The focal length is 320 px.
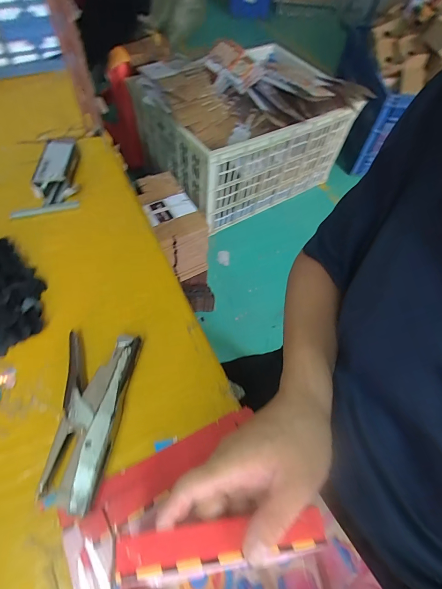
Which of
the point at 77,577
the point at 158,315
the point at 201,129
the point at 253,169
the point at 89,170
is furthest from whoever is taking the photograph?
the point at 253,169

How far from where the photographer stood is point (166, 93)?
115.3 centimetres

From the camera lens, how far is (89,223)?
517mm

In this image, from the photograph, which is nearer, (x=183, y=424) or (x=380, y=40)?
(x=183, y=424)

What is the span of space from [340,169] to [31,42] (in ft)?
4.650

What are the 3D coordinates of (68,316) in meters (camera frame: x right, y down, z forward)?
(-0.202, 0.029, 0.422)

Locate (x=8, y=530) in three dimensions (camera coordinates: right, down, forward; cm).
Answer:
(-19.9, 22.1, 29.9)

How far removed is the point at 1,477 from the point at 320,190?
5.652 feet

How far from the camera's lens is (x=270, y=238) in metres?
1.511

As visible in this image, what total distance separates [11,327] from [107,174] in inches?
12.63

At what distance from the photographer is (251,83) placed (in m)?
1.215

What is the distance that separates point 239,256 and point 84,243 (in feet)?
3.188

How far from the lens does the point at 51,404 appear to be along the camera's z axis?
0.361 m

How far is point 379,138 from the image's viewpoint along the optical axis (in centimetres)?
156.8

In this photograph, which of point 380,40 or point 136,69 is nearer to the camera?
point 136,69

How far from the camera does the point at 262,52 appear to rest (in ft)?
5.006

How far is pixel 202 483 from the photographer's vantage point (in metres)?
0.232

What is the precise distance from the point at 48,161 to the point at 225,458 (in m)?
0.553

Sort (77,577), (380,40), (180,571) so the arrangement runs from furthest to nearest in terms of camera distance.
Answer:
1. (380,40)
2. (77,577)
3. (180,571)

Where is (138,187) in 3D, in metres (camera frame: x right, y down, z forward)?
(-0.251, -0.324, 0.972)

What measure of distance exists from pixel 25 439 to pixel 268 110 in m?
1.325

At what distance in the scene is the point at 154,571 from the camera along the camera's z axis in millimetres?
219
